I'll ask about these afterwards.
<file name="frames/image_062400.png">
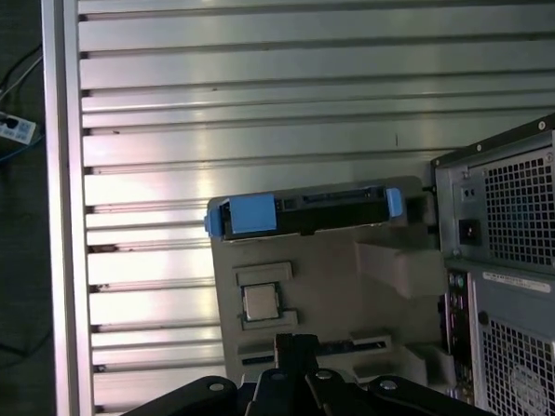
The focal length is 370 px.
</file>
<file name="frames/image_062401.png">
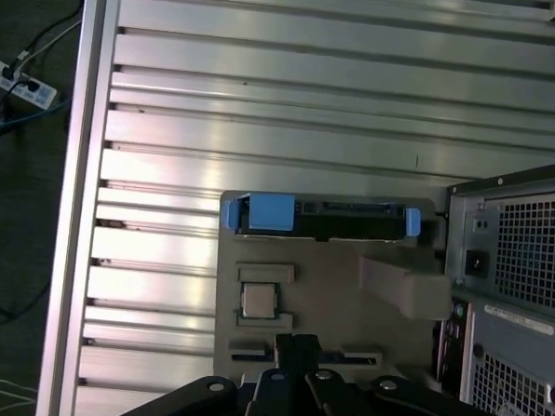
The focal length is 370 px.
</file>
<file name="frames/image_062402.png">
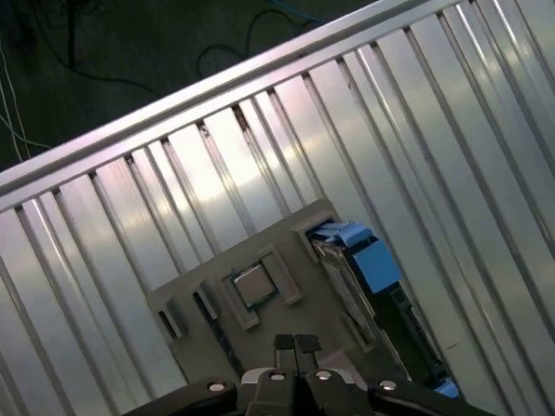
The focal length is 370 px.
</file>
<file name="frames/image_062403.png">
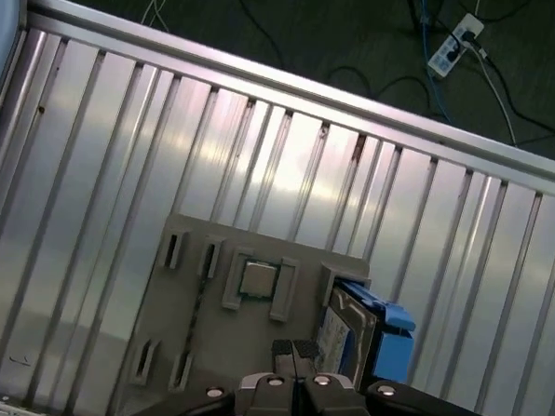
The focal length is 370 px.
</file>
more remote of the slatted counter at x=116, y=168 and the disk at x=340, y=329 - The slatted counter
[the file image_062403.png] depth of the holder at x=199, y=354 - 36 centimeters
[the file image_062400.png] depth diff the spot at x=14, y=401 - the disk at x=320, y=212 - 92 centimeters
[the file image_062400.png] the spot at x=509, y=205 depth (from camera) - 29 centimeters
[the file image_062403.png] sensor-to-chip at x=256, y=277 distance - 35 centimeters
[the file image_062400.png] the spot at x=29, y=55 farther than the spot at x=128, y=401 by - 84 centimeters
